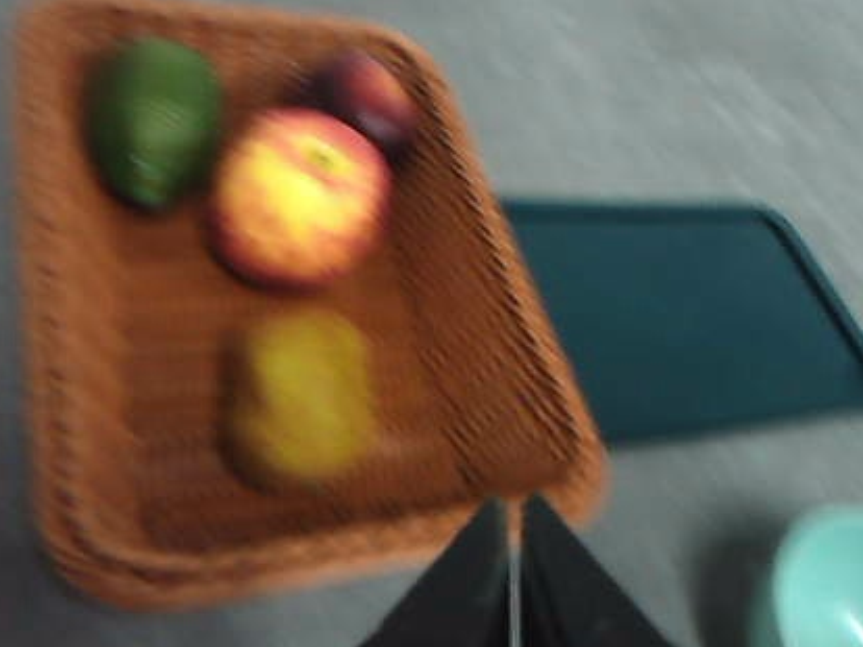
Prompt: To bring the green fruit at pixel (151, 117) into the middle of the view after focusing on the yellowish fruit, should I tell the operator to pan right or left?
Response: left

Prompt: Sweeping your gaze down the frame from its upper edge, which would you notice first, the yellowish fruit or the green fruit at pixel (151, 117)?
Response: the green fruit

Prompt: If the yellowish fruit is to end up where the green fruit at pixel (151, 117) is now, must it go left or right in the camera view?
Response: left

